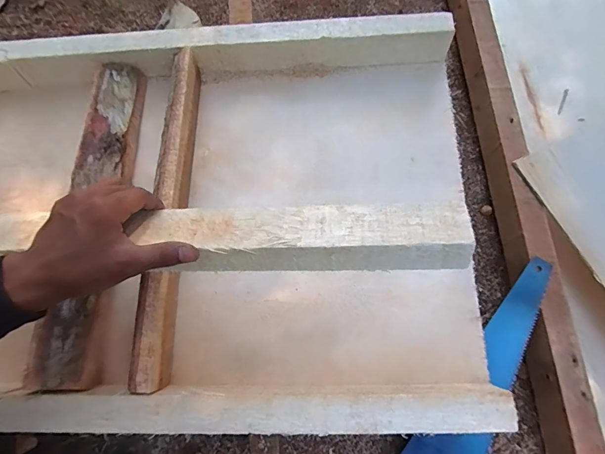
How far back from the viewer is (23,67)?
0.53 metres

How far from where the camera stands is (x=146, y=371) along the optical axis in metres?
0.38

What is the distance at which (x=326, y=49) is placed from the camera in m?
0.52

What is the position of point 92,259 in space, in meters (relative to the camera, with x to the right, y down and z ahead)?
(-0.178, 0.027, 0.313)

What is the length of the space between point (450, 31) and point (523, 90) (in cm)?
22.6

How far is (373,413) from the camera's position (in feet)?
1.19

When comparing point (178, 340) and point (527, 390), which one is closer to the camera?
point (178, 340)

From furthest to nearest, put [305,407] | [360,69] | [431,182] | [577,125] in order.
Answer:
[577,125] → [360,69] → [431,182] → [305,407]

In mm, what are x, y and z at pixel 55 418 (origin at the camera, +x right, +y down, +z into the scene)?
(-254, 197, 380)

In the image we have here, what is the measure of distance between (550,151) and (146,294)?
0.56 meters

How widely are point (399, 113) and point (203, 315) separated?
37.3cm

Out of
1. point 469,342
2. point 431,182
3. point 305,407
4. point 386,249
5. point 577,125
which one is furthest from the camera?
point 577,125

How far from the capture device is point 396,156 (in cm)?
49.9

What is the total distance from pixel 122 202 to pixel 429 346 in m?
0.35

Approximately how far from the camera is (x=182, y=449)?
0.47 metres

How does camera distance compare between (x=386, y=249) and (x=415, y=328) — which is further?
(x=415, y=328)

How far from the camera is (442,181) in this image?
48.2 cm

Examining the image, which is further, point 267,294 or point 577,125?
point 577,125

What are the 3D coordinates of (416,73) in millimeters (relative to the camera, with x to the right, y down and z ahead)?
(164, -220, 532)

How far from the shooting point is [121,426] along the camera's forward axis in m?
0.37

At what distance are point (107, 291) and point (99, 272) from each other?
144mm

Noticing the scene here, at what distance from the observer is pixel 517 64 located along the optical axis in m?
0.65

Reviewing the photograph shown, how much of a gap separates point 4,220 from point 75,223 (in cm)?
14.7
